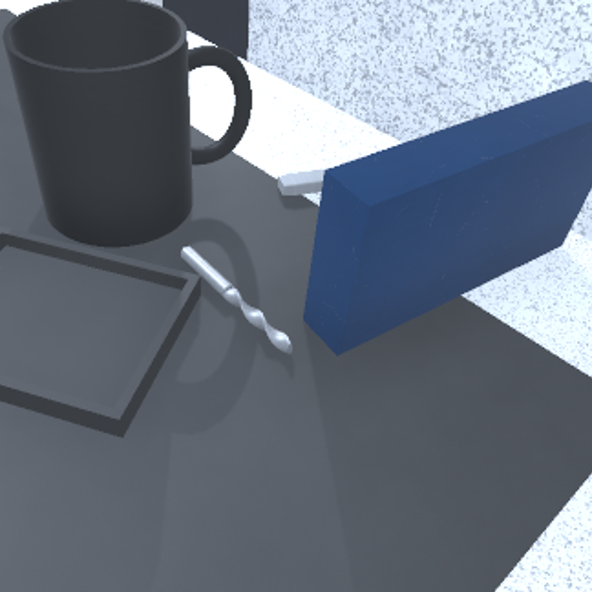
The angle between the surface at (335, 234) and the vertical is 0 deg.
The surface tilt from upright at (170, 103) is 0 deg.
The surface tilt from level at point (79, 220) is 90 deg.
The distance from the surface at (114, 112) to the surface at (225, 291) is 99 mm.
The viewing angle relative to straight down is 47 deg.
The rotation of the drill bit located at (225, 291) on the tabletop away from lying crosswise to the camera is 49 deg.
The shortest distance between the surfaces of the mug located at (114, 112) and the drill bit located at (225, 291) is 22 mm.
